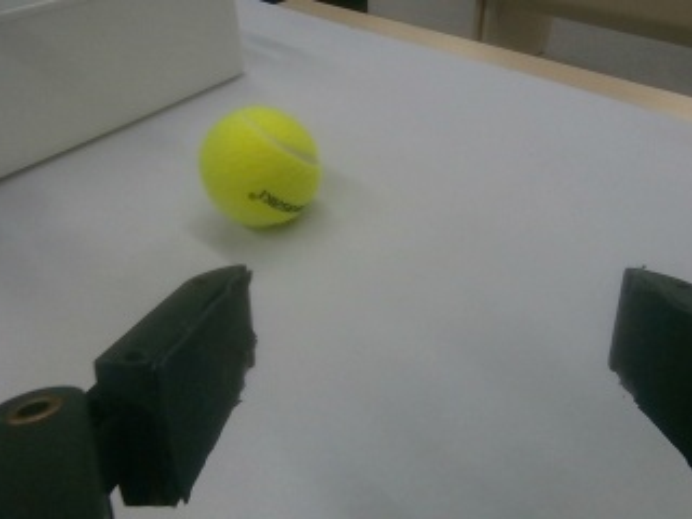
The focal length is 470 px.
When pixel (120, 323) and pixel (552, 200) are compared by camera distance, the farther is pixel (552, 200).
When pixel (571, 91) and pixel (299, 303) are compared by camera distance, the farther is pixel (571, 91).
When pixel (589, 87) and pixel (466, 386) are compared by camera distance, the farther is pixel (589, 87).
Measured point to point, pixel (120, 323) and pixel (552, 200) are 25.8 centimeters apart.
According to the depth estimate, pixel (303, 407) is 20.3 centimeters from the camera.
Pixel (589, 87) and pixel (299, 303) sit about 37.7 centimeters from each other.
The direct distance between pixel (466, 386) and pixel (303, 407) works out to 7.1 centimeters.
